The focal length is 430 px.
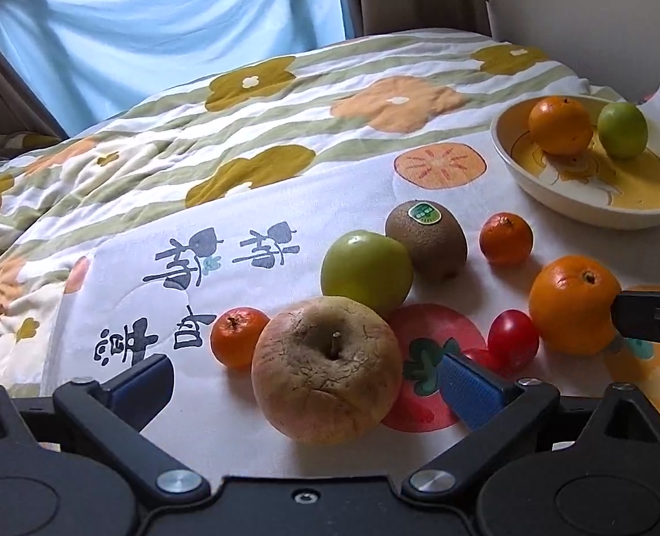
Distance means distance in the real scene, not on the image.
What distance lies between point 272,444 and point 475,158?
0.29m

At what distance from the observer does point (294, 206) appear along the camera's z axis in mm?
363

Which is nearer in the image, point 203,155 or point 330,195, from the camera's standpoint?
point 330,195

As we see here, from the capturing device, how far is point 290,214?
13.99 inches

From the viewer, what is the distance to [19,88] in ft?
3.88

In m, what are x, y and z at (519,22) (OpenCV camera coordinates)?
(0.648, -0.813, 1.166)

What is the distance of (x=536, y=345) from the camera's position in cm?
20.9

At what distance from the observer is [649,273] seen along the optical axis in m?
0.24

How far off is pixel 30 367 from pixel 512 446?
0.66 m

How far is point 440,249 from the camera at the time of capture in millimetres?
256

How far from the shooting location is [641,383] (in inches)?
7.45

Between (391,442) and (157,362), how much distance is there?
126 millimetres

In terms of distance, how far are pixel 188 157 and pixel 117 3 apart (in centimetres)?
86.0

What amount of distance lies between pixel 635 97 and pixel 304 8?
1167 millimetres

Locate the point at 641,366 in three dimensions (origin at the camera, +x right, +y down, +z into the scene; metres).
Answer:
(0.182, 0.058, 0.197)

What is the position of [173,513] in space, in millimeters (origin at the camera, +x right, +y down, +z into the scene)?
(-23, 37, 53)

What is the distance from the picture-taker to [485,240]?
265 mm

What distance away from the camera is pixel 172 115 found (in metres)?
1.08

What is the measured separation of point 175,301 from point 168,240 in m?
0.08

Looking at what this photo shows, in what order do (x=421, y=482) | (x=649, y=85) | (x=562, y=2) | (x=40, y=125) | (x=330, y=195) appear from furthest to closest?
(x=40, y=125), (x=562, y=2), (x=649, y=85), (x=330, y=195), (x=421, y=482)

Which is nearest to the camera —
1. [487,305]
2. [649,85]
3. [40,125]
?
[487,305]

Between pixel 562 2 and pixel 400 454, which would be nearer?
pixel 400 454

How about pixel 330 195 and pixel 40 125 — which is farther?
pixel 40 125
